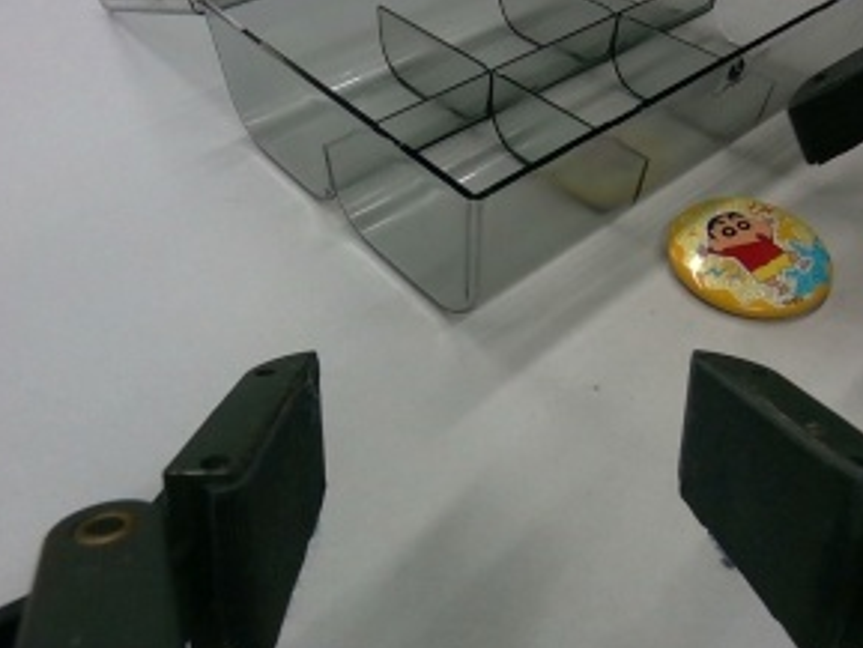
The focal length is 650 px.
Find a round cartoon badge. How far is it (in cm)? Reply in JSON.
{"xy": [751, 264], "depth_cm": 17.3}
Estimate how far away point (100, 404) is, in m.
0.155
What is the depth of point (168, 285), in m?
0.180
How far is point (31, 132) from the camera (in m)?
0.227
